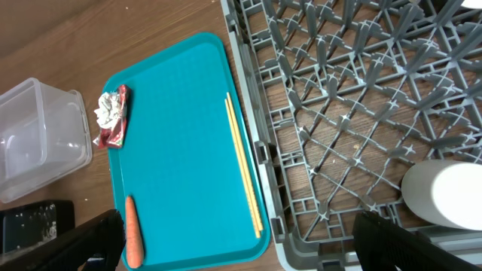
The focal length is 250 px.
Estimate how far from the lens the carrot is. In metres, please. A rough figure will do.
Answer: 0.46
What horizontal-and-vertical displacement aligns the gripper with the carrot in metres? A rough figure will do. Count right and down as positive.
Answer: [-0.20, 0.29]
